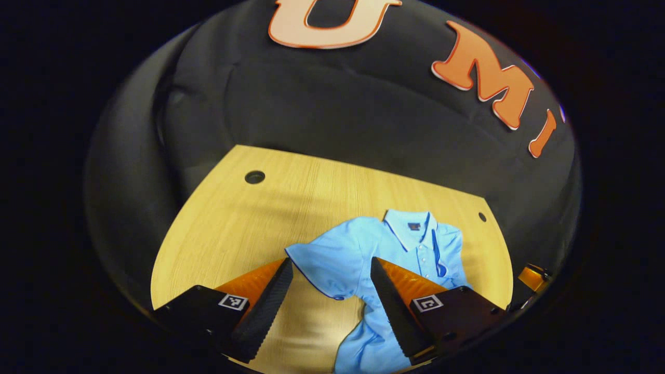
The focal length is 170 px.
<question>Tell me the distance from the camera to the spot at (x=292, y=74).</question>
<answer>290 mm</answer>
<question>From the camera, how far is the wooden table at (x=234, y=218)?</question>
<answer>307 mm</answer>
<question>How far apart, point to point, are the spot at (x=324, y=133) and the wooden table at (x=234, y=218)?</question>
<answer>332 mm</answer>
<question>The light blue polo shirt at (x=410, y=249) is how far from the camera?</question>
<answer>328 mm</answer>
<question>please estimate depth for the spot at (x=451, y=111)</question>
<answer>296 mm</answer>
